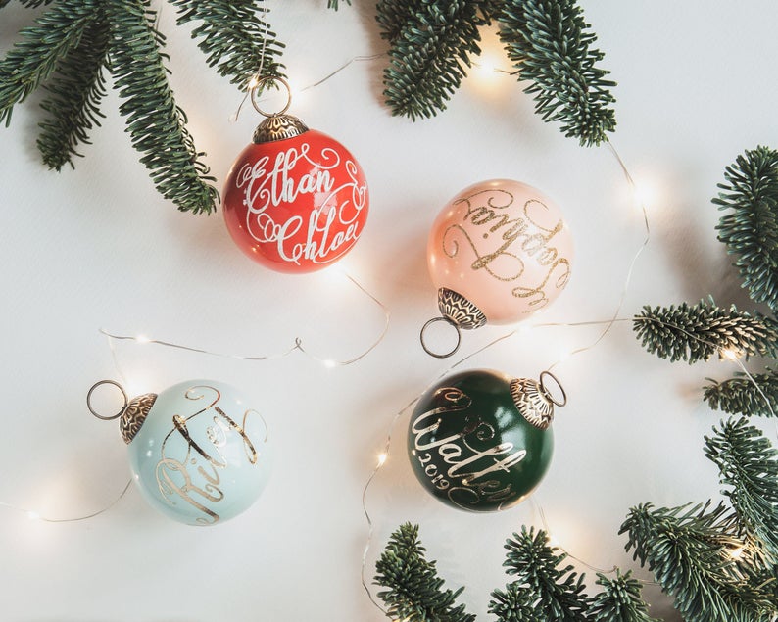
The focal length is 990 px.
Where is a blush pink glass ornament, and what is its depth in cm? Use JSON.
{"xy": [496, 256], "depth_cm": 50.5}
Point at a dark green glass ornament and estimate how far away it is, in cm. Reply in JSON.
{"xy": [482, 438], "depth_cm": 50.4}
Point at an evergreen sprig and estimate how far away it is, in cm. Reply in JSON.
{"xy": [74, 95], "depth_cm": 54.2}
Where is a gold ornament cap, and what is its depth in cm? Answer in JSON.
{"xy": [126, 410], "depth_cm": 52.5}
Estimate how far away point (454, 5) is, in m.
0.517
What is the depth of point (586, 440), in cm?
56.5
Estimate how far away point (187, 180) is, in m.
0.524
